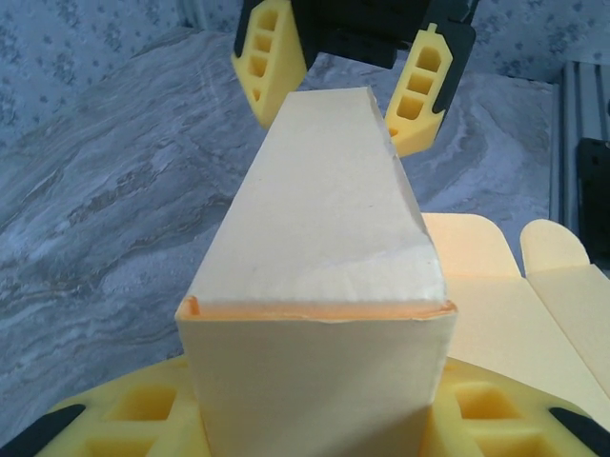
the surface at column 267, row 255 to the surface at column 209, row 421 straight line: 1.1 inches
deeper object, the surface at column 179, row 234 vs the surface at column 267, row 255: the surface at column 179, row 234
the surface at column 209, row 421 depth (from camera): 2.4 inches
